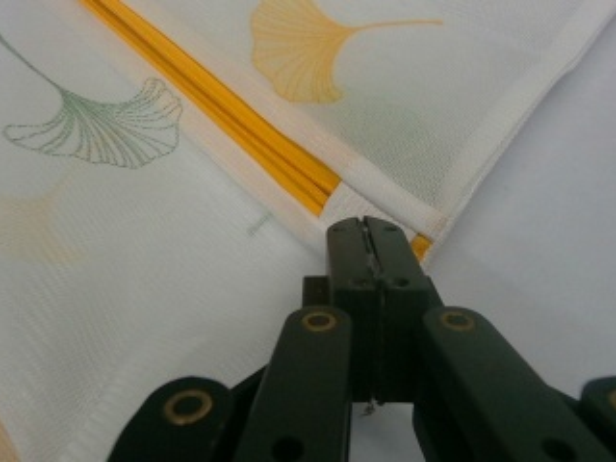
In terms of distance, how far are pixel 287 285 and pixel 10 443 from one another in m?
0.07

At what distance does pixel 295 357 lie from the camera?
60mm

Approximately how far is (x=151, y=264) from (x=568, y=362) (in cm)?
10.3

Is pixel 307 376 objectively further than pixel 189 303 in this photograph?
No

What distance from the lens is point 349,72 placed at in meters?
0.13

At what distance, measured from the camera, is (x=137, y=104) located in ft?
0.45

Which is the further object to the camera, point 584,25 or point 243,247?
point 584,25

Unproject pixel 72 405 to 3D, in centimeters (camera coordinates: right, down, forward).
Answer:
(-5.4, 4.0, 9.7)

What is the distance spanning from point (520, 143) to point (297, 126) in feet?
0.21

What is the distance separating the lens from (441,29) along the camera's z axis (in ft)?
0.43

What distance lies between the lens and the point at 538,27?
5.05 inches

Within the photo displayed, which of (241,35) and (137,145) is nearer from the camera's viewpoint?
(137,145)

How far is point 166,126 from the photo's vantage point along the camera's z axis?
12.6cm

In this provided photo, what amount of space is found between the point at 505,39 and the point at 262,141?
8.2cm

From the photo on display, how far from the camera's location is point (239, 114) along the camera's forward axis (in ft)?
0.44

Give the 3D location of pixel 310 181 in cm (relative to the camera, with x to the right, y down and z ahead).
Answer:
(0.1, -1.2, 10.2)

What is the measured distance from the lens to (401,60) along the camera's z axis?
0.13 metres
